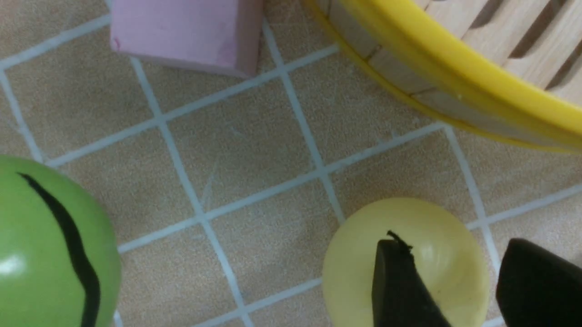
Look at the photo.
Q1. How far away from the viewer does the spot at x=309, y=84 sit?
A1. roughly 153 millimeters

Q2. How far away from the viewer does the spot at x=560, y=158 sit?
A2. roughly 153 millimeters

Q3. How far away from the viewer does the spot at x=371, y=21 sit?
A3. roughly 90 millimeters

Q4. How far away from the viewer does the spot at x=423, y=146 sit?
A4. roughly 154 millimeters

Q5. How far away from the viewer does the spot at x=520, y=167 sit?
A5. roughly 154 millimeters

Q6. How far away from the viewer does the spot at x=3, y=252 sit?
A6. roughly 98 millimeters

